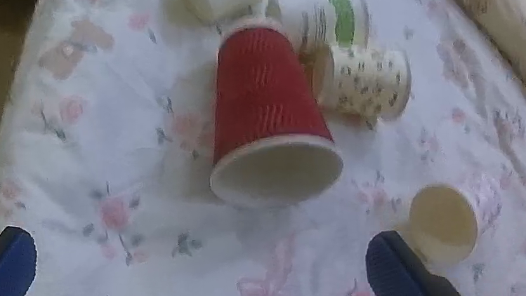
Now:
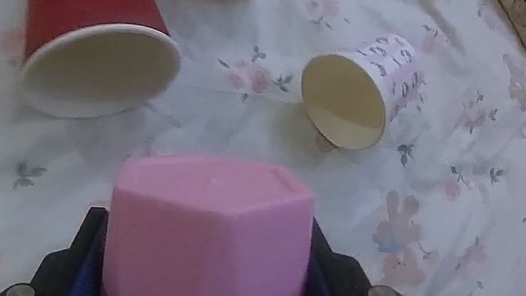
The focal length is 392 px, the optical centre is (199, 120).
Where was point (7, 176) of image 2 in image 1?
[167, 242]
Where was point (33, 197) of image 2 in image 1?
[190, 265]
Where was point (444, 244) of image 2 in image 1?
out of view
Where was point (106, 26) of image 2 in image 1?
[307, 139]
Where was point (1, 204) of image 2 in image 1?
[159, 265]
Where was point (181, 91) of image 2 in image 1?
[320, 200]
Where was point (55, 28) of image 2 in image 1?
[265, 131]
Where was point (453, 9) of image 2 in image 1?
out of view
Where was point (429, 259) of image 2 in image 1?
out of view
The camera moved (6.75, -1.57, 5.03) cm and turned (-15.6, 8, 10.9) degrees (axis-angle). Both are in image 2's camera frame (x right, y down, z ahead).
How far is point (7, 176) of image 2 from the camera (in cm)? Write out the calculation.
Match in image 1: (167, 242)
Lens distortion: too large to triangulate
Depth by eye ≈ 21.4 cm
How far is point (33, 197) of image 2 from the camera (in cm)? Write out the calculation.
Match in image 1: (190, 265)
Lens distortion: too large to triangulate
Depth by eye ≈ 21.3 cm
